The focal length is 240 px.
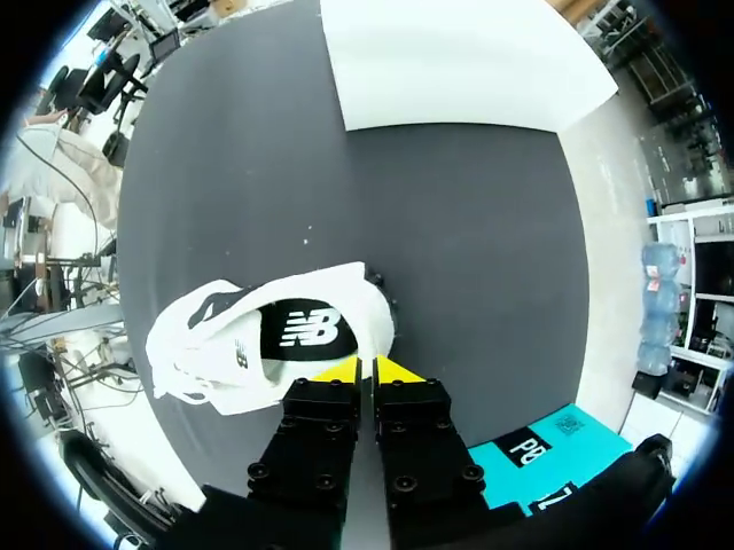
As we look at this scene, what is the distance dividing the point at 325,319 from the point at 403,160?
174 millimetres

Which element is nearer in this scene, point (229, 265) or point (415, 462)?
point (415, 462)

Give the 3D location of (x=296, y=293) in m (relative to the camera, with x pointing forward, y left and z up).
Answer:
(0.144, 0.044, -0.014)

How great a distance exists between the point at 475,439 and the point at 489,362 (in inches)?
4.57

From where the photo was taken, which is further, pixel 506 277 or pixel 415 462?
pixel 506 277

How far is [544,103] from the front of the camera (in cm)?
16.5

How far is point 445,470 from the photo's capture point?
4.6 centimetres

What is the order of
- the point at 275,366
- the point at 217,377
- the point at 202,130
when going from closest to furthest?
the point at 217,377
the point at 275,366
the point at 202,130

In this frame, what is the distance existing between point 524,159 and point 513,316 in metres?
0.19

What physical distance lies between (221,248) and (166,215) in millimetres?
114

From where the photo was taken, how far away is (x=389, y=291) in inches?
9.24

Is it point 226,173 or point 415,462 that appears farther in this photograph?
point 226,173

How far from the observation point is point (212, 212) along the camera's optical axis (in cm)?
23.3

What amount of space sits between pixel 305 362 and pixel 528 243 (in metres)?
0.26

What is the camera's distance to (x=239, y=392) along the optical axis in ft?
0.49

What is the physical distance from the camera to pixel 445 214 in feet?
0.77

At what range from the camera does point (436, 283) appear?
23.5 centimetres

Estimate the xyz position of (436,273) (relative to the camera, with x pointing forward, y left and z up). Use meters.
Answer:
(0.235, -0.067, -0.003)

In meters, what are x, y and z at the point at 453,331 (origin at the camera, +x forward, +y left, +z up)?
(0.236, -0.088, -0.064)

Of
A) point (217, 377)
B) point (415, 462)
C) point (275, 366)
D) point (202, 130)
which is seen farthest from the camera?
point (202, 130)

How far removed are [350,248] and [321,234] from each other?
32 mm

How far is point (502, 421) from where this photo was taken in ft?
0.78

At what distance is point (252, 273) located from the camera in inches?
9.22
